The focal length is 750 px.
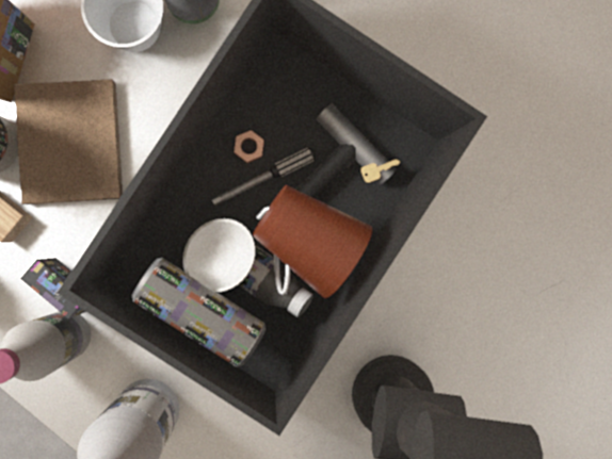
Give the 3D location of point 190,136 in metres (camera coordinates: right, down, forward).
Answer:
(-0.130, -0.104, 0.840)

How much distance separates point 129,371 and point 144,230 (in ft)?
0.559

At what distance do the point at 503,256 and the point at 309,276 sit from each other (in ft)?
0.937

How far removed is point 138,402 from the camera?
0.776 metres

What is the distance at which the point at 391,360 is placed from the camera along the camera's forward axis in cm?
88.4

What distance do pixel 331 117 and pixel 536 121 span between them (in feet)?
0.848

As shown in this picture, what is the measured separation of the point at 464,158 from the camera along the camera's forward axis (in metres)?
0.925

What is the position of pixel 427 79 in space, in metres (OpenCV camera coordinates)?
(0.121, -0.150, 0.752)

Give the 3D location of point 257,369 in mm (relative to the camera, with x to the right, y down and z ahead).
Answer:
(-59, 169, 905)

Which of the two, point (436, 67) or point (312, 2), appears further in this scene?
point (436, 67)

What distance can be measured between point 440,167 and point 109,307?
37.1 centimetres

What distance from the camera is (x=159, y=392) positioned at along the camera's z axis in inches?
33.50

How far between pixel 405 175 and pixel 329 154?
96 mm

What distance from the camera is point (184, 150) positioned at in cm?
86.2

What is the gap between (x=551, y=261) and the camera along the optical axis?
92.9 cm

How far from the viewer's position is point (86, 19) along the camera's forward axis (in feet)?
2.720

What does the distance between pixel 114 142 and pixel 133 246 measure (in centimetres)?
12.6

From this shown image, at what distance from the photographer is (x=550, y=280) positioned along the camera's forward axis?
92.9 cm

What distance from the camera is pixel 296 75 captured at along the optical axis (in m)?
0.912
